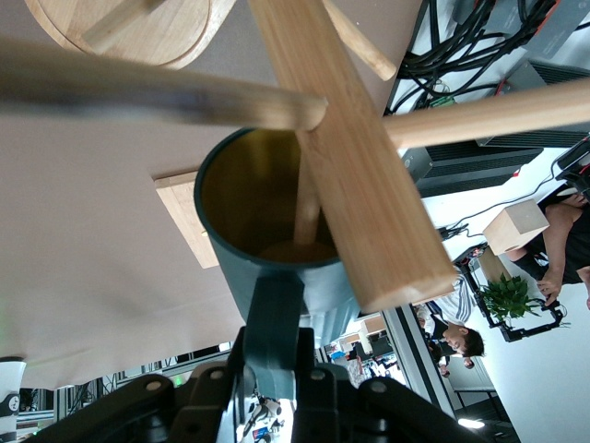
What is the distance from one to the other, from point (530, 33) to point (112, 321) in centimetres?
105.2

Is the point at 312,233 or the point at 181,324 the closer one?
the point at 312,233

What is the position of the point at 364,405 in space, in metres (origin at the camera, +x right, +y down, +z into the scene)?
(0.020, 0.054, 0.107)

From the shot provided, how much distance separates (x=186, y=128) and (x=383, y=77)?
28.4cm

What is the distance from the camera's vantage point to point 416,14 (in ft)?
1.21

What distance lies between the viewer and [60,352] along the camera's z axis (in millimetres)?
1067

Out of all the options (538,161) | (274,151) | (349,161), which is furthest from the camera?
(538,161)

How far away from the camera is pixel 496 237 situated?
1.18 metres

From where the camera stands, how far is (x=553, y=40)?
39.5cm

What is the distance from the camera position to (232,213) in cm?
17.9

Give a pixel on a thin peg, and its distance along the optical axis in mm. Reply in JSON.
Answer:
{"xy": [306, 209], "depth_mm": 129}

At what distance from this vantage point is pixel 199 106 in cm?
6.9

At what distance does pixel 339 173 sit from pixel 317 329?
0.09 metres

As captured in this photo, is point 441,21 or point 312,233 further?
point 441,21

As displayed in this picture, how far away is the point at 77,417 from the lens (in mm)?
96

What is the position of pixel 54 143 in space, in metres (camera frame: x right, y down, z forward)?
(-0.260, -0.088, 0.379)

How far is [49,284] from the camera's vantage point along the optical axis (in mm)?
659

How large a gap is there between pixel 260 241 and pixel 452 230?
1.03 meters
